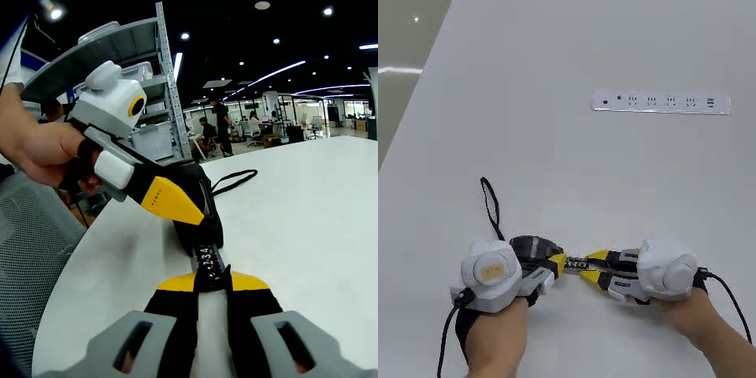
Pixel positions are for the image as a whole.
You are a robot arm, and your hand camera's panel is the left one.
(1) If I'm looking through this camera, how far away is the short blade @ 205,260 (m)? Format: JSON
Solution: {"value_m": 0.127}
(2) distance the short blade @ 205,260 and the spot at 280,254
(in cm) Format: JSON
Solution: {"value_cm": 6.5}
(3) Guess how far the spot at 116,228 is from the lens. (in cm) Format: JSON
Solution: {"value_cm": 25.9}
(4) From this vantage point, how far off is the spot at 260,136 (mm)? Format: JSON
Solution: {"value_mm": 4422}
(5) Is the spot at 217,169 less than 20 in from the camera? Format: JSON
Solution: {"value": true}
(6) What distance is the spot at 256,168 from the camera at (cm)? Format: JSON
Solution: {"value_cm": 36.2}
